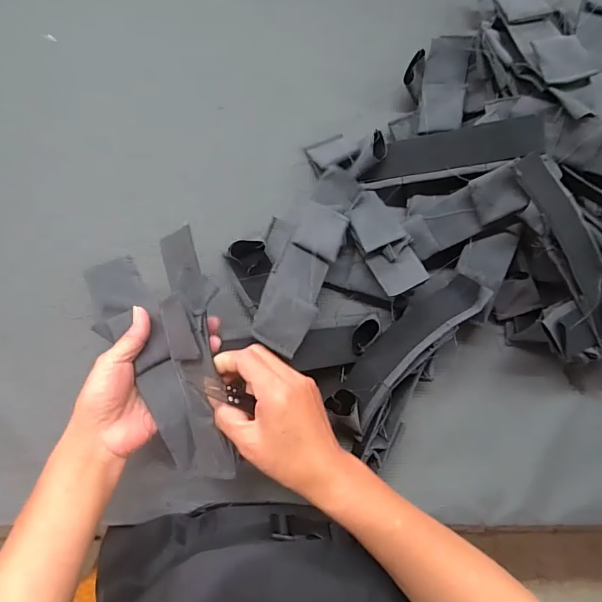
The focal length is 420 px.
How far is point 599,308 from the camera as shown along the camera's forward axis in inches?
15.24

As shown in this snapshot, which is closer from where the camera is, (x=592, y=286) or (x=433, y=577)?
(x=433, y=577)

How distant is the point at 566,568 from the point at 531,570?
13.6cm

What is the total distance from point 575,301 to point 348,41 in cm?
39.0

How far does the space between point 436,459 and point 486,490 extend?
0.204 feet

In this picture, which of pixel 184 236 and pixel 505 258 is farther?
pixel 505 258

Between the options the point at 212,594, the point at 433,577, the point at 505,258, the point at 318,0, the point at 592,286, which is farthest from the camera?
the point at 318,0

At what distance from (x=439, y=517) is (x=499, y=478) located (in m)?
0.08

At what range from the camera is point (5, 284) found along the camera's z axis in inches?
17.24

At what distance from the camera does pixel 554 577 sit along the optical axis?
123.2 cm

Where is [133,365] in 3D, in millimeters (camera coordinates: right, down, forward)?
(-139, 54, 350)

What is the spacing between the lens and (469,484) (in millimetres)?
451

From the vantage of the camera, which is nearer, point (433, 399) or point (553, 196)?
point (553, 196)

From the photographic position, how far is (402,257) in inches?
16.39

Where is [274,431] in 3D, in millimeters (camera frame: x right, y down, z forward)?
(-18, 88, 285)

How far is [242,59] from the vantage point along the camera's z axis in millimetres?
522

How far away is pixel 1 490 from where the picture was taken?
433 mm

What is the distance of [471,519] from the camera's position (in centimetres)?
44.0

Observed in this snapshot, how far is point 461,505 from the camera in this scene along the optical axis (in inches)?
17.50

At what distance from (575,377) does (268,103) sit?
0.48m

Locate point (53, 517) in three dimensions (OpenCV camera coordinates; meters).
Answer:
(-0.170, 0.149, 0.292)

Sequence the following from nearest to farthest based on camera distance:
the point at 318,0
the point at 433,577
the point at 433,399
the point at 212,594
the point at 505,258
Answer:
the point at 212,594
the point at 433,577
the point at 505,258
the point at 433,399
the point at 318,0

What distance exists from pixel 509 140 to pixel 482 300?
0.16m
